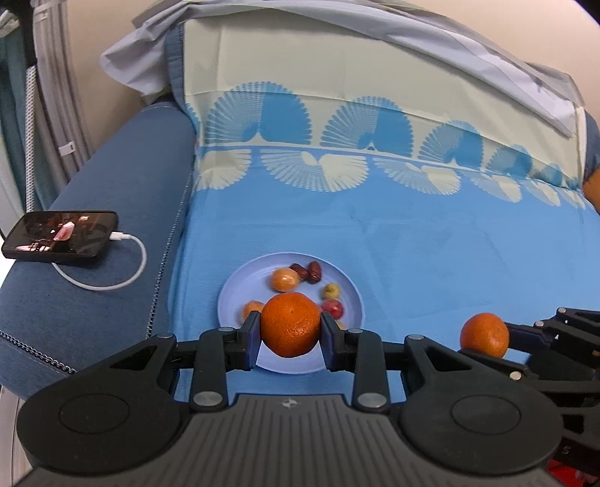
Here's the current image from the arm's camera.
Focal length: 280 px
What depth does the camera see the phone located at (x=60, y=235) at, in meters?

Approximately 0.234m

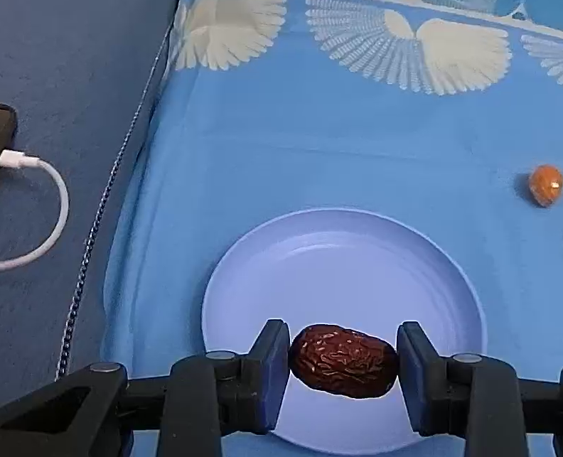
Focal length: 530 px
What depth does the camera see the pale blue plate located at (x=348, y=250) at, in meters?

Approximately 0.424m

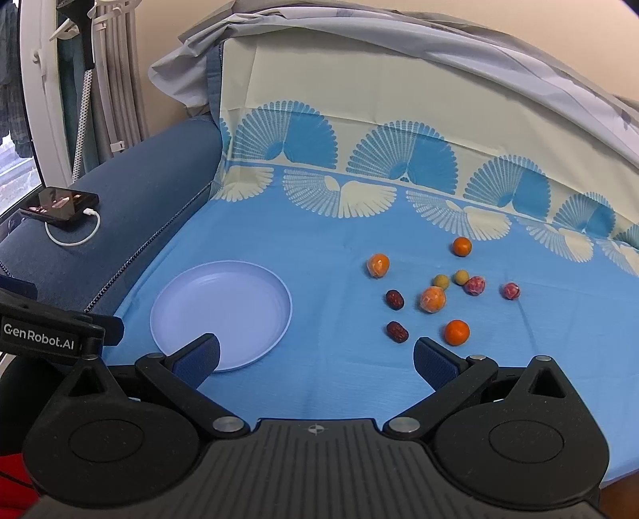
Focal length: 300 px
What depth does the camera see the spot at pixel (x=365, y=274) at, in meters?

Approximately 0.494m

